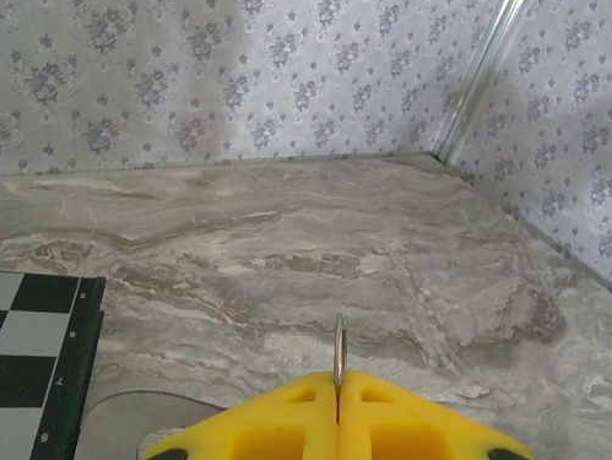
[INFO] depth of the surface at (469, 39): 847mm.
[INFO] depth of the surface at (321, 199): 687mm.
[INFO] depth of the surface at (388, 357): 472mm.
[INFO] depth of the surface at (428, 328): 523mm.
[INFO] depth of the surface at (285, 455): 74mm.
